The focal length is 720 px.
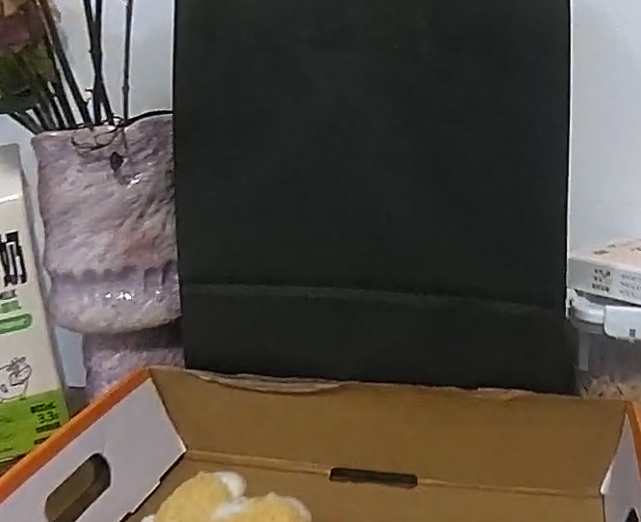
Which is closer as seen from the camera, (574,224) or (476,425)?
(476,425)

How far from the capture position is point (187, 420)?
497 mm

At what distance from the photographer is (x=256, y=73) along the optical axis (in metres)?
0.44

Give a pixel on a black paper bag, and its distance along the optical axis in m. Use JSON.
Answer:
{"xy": [374, 181], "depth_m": 0.430}

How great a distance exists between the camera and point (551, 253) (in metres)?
0.39

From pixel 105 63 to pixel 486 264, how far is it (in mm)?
384

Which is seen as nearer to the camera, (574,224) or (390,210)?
(390,210)

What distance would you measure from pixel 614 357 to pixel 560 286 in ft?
0.22

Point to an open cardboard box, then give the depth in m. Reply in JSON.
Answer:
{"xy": [403, 442], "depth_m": 0.448}

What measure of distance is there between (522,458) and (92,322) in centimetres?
31.3

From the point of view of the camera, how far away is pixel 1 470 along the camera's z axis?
19.94 inches

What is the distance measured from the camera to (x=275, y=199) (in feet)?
1.50

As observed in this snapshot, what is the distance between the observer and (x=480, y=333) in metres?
0.42

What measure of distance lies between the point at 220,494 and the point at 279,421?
121mm

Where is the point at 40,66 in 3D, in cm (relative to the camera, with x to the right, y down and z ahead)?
(-19.6, -14.1, 46.2)

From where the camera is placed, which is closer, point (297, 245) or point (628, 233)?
point (297, 245)

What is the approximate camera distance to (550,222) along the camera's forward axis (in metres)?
0.39

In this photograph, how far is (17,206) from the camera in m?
0.49

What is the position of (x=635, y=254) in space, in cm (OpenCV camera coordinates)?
(20.1, -0.9, 43.1)
